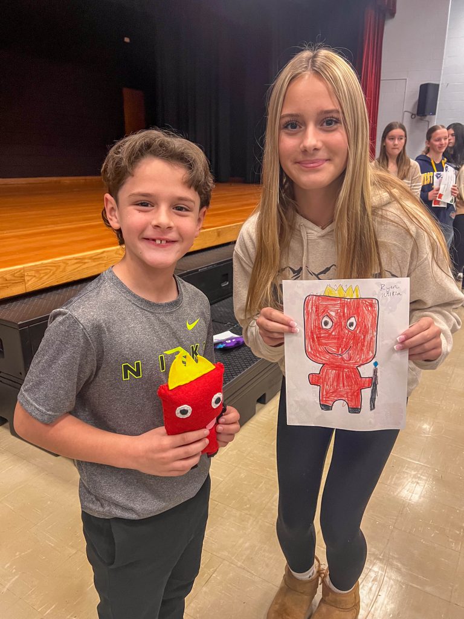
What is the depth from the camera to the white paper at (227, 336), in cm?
214.5
